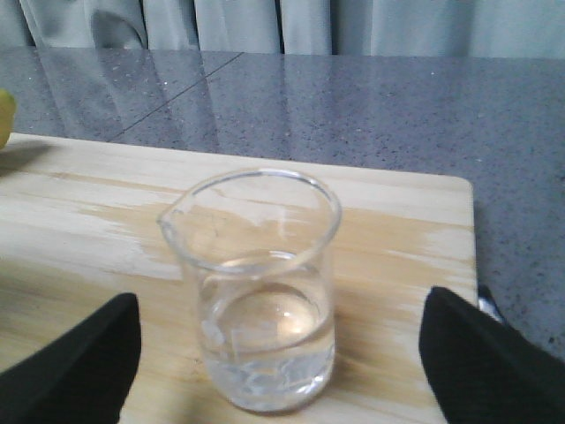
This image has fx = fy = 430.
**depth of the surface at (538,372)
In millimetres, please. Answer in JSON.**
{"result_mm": 76}

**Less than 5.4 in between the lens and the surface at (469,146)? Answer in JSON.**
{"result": false}

